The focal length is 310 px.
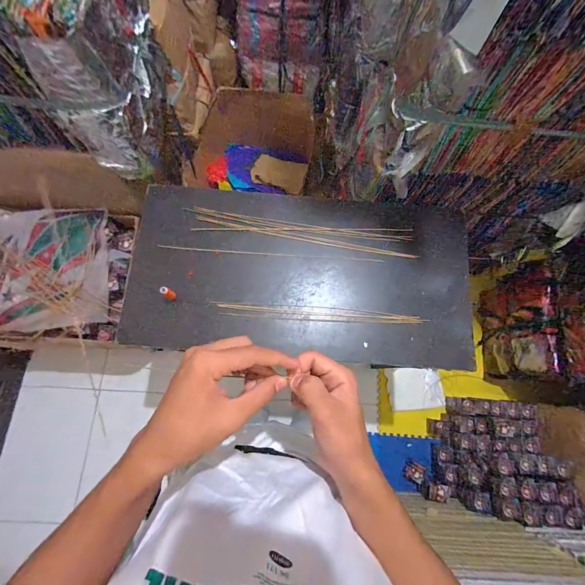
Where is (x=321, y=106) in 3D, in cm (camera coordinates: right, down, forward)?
(14.0, -88.2, 146.4)

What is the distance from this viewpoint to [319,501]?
12.46 inches

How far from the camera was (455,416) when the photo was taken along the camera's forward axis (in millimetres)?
1263

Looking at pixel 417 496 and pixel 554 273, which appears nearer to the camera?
pixel 554 273

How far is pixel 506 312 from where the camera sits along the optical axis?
49.77 inches

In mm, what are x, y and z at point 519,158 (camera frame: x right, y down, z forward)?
(570, -335, 772)

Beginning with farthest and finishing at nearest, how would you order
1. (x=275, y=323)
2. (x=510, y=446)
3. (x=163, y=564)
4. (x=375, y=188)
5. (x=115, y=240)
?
(x=510, y=446)
(x=115, y=240)
(x=375, y=188)
(x=275, y=323)
(x=163, y=564)

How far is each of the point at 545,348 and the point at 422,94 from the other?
97.4cm

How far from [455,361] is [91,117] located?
975 mm

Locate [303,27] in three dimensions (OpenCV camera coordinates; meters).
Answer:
(0.045, -1.057, 1.227)

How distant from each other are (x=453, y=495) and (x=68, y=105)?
1.650 meters

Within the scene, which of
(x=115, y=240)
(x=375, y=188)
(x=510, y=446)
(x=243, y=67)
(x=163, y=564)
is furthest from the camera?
(x=243, y=67)

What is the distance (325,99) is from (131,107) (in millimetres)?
975

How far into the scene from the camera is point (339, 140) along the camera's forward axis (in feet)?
4.040

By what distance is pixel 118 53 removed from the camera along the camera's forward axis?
0.632 meters

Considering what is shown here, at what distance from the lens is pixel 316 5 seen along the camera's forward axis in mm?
1158

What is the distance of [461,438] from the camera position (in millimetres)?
1217

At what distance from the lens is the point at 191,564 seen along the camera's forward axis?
0.223 meters

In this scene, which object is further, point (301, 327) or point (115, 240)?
point (115, 240)

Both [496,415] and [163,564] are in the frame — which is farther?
[496,415]

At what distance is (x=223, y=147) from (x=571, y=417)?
167.6 centimetres

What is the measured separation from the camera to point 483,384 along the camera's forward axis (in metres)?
1.361

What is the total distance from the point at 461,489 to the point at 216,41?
2082 millimetres
